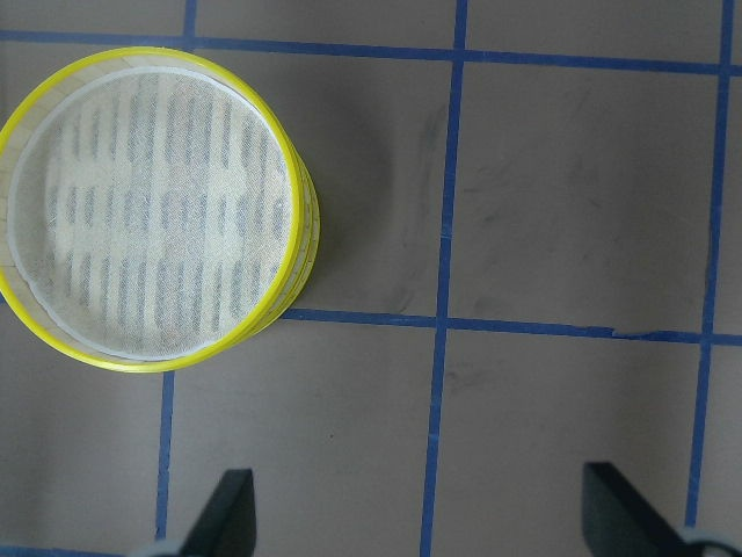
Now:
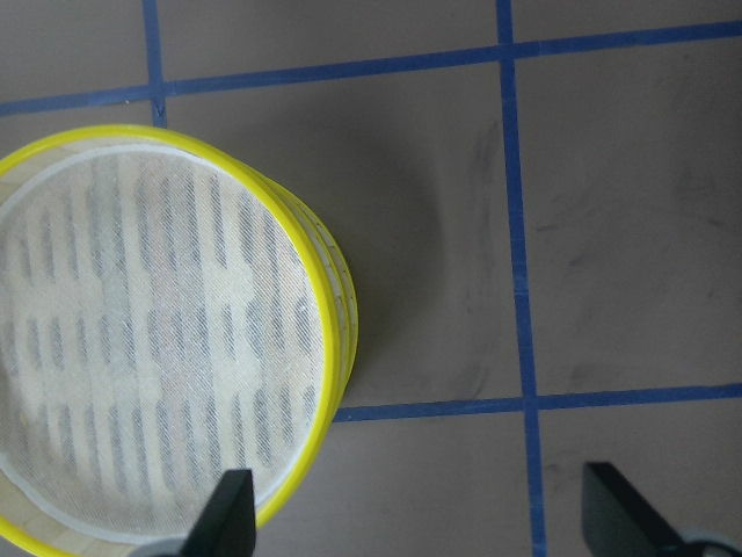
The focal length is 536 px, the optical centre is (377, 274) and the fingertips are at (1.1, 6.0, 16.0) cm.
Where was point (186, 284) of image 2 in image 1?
[195, 176]
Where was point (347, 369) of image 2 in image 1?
[305, 261]
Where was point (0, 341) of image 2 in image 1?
[46, 199]
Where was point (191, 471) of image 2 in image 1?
[177, 315]
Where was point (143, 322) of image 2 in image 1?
[159, 199]
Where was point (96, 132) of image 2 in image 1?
[151, 51]
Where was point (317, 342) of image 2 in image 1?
[286, 230]
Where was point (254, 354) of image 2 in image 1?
[238, 233]
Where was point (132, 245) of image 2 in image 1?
[160, 142]
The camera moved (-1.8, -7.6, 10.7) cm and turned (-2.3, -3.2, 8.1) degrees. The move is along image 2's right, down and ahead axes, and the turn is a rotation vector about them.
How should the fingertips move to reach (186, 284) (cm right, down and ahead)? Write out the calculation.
Match in image 1: (195, 176)
Lens distortion: small
Corrected for the turn = (195, 176) rotated by (2.3, 3.2, -8.1) degrees = (213, 180)
Shift in y = 180 - 284 = -104 px
Pixels from centre = 180 - 274 = -94 px
Depth = (focal length * move down - pixels from centre * move ahead) / shift = (536 * (-7.6) - (-94) * 10.7) / (-104) = (-4073.6 - (-1005.8)) / (-104) = -3067.8 / (-104) = 29.5 cm
Right of the camera = (x - centre x) * depth / focal length = (186 - 377) * 29.5 / 536 = -10.5 cm
Down from the camera = (y - centre y) * depth / focal length = (284 - 274) * 29.5 / 536 = 0.6 cm
From the fingertips = (right, down, depth) - fingertips = (-10.5, 0.6, 29.5) - (1.1, 6.0, 16.0) = (-11.6, -5.4, 13.5) cm
Between the fingers? no
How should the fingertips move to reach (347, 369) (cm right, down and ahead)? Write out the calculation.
Match in image 1: (305, 261)
Lens distortion: small
Corrected for the turn = (305, 261) rotated by (2.3, 3.2, -8.1) degrees = (332, 248)
Shift in y = 248 - 369 = -121 px
Pixels from centre = 248 - 274 = -26 px
Depth = (focal length * move down - pixels from centre * move ahead) / shift = (536 * (-7.6) - (-26) * 10.7) / (-121) = (-4073.6 - (-278.2)) / (-121) = -3795.4 / (-121) = 31.4 cm
Right of the camera = (x - centre x) * depth / focal length = (347 - 377) * 31.4 / 536 = -1.8 cm
Down from the camera = (y - centre y) * depth / focal length = (369 - 274) * 31.4 / 536 = 5.6 cm
From the fingertips = (right, down, depth) - fingertips = (-1.8, 5.6, 31.4) - (1.1, 6.0, 16.0) = (-2.9, -0.4, 15.4) cm
Between the fingers? no
